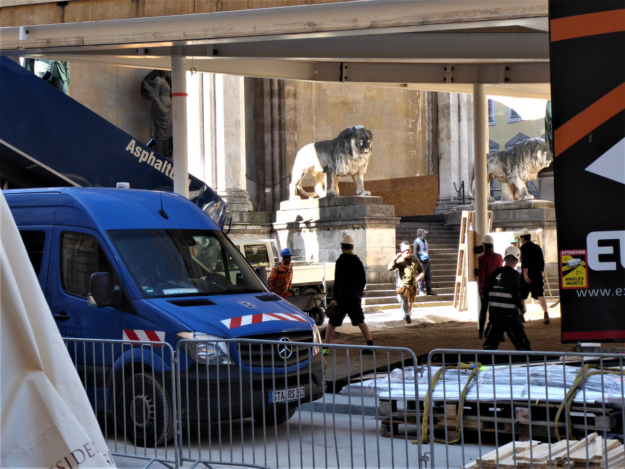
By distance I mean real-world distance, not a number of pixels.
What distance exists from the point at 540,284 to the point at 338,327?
4.26m

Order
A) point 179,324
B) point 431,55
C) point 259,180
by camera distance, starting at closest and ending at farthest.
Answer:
point 179,324 < point 431,55 < point 259,180

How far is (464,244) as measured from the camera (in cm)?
2050

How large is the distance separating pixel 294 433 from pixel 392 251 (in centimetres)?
1534

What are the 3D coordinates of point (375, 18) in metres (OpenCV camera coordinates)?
(0.73, -2.50, 9.09)

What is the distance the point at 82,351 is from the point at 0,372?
195 inches

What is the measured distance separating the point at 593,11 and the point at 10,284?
577 centimetres

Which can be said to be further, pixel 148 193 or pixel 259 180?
pixel 259 180

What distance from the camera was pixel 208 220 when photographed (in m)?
8.77

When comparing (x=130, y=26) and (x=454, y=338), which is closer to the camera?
(x=130, y=26)

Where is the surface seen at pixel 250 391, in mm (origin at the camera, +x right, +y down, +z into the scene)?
(-497, 1264, 6320)

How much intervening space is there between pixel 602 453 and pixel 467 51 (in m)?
9.53

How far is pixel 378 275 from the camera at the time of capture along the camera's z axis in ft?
72.6

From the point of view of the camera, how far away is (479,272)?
13.7 m

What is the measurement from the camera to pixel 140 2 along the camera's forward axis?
33.1ft

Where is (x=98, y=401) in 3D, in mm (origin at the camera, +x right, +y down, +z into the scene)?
(-1937, 1511, 7102)

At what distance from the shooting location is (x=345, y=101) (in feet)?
118

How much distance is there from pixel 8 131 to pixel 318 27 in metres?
5.09

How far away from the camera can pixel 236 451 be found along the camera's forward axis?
21.0 ft

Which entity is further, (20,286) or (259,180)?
(259,180)

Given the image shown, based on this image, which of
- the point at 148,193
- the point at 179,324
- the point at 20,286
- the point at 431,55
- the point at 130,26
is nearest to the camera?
the point at 20,286

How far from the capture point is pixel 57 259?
7.90m

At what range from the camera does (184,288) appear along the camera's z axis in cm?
769
